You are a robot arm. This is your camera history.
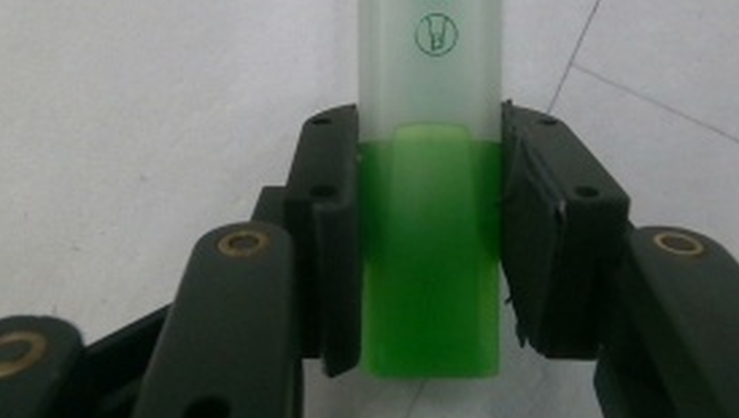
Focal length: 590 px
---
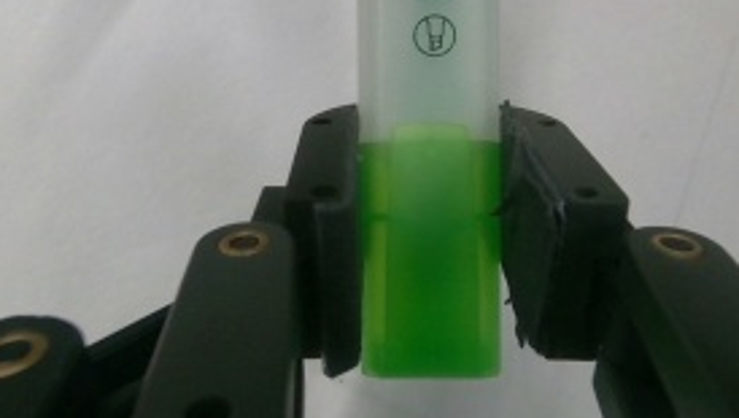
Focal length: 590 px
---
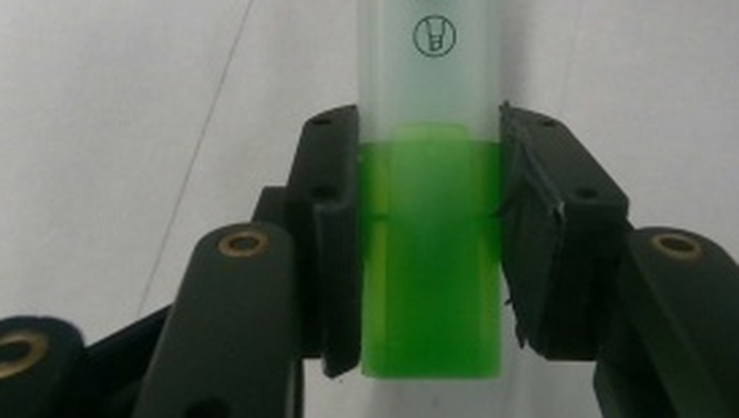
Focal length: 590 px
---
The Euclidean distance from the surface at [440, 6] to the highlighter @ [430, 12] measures 0.2 cm.
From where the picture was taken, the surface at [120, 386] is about 7.1 cm away.
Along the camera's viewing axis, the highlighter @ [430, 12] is 8.9 cm out.
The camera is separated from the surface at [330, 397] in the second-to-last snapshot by 14.8 cm.
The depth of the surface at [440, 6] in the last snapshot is 8.9 cm.
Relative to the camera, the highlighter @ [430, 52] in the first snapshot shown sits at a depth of 8.9 cm.
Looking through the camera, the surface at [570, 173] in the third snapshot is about 8.3 cm away.
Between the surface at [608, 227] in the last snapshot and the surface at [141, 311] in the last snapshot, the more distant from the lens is the surface at [141, 311] in the last snapshot.
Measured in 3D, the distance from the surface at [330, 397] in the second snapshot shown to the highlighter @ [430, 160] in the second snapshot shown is 8.3 cm.
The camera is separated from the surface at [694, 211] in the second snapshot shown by 15.8 cm.
